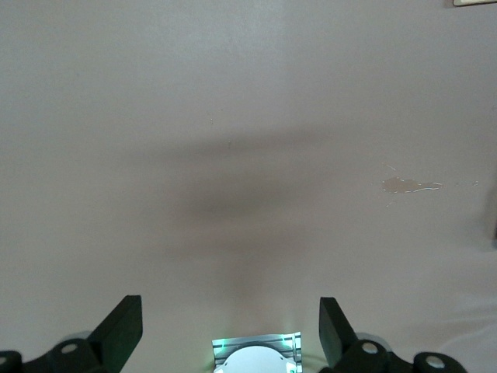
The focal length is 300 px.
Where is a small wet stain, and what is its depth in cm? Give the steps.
Location: (396, 184)
Opposite edges: (382, 185), (442, 185)
Span in pixels = 442 − 382 = 60 px
Real span ≈ 11.3 cm
Depth = focal length × real span / span in pixels = 300 × 11.3 / 60 = 56.5 cm
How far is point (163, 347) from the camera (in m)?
0.649
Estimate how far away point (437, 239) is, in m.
0.585
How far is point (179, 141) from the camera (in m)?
0.491
